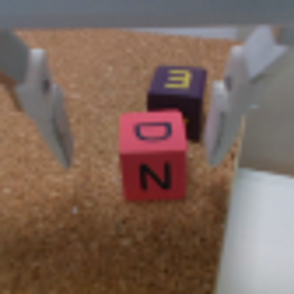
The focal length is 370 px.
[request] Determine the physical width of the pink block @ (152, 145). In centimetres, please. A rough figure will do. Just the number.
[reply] 3
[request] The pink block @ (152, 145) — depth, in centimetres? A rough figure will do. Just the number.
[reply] 18
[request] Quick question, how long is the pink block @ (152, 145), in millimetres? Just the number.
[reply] 45
